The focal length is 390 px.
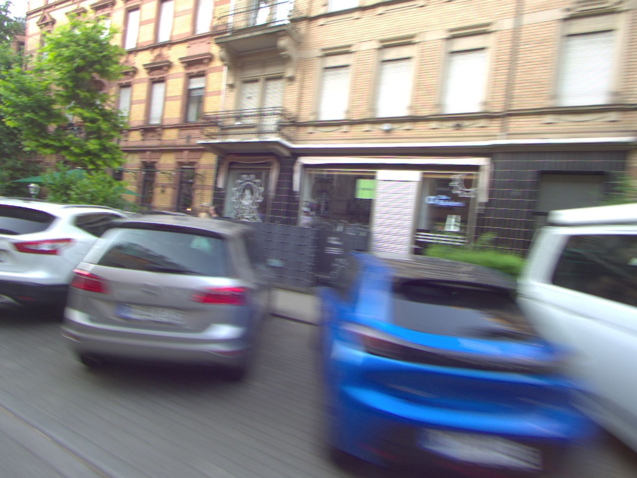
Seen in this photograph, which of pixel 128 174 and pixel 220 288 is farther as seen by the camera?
pixel 128 174

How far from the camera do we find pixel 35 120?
44.6 feet

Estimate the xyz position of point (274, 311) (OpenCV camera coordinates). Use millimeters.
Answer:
(-808, 1290, 7174)

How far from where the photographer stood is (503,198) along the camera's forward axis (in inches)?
423

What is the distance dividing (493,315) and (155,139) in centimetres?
1790

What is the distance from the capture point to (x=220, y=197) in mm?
15379

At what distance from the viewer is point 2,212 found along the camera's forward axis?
4961 millimetres

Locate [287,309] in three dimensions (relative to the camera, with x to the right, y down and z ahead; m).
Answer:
(-0.60, 1.30, 7.51)

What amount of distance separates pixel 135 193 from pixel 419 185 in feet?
42.8

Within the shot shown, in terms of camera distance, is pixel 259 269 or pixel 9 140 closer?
pixel 259 269

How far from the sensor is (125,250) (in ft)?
11.2

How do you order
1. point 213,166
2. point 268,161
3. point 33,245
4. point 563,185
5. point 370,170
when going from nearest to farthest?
1. point 33,245
2. point 563,185
3. point 370,170
4. point 268,161
5. point 213,166

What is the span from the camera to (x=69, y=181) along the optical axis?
43.5 feet

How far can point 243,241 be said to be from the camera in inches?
169

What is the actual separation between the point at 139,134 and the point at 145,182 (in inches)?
85.2

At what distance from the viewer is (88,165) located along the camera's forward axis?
563 inches

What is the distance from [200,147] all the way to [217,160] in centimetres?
111

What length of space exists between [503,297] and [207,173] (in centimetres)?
1470

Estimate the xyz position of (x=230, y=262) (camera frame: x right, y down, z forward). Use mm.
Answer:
(-825, 214, 3643)

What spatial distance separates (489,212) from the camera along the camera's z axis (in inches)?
427

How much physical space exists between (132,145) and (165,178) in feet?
9.45

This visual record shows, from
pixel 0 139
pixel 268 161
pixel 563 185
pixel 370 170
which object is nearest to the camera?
pixel 563 185

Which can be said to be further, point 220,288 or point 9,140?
point 9,140
